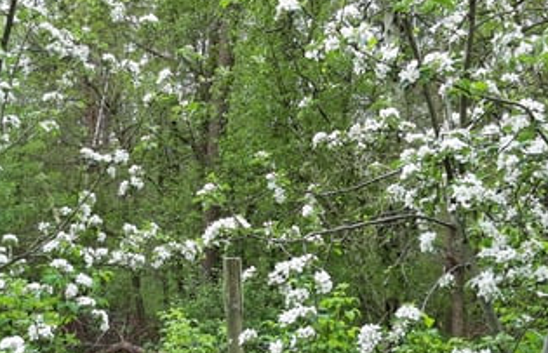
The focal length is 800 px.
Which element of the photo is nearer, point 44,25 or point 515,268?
point 515,268

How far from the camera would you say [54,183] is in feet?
45.5

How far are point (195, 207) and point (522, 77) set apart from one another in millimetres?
8557

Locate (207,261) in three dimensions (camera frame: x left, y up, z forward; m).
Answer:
(1.00, -1.27, 11.87)

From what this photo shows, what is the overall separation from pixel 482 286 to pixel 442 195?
1.25 ft

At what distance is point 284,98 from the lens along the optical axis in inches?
387

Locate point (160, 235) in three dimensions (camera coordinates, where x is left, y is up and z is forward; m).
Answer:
(0.63, -0.33, 4.37)

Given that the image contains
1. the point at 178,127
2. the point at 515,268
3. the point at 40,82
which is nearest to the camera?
the point at 515,268

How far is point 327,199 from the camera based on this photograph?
14.3 feet

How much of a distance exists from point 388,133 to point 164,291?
35.6ft

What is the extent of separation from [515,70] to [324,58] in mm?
804

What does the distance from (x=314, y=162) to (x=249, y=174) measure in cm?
396

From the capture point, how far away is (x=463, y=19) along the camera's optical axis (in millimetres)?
3604

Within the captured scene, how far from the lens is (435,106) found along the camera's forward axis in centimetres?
366

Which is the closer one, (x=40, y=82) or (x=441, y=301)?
(x=40, y=82)

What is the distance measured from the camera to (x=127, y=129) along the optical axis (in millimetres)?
9276

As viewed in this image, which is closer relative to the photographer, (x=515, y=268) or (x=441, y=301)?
(x=515, y=268)

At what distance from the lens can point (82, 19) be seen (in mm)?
4782

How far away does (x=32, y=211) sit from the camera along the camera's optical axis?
13.2 m

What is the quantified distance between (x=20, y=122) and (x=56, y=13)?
707 millimetres

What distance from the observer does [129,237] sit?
4.38 m

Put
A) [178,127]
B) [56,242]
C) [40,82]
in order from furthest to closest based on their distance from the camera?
[178,127] → [40,82] → [56,242]

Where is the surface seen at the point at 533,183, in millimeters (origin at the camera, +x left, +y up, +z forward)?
(-925, -26, 2962)
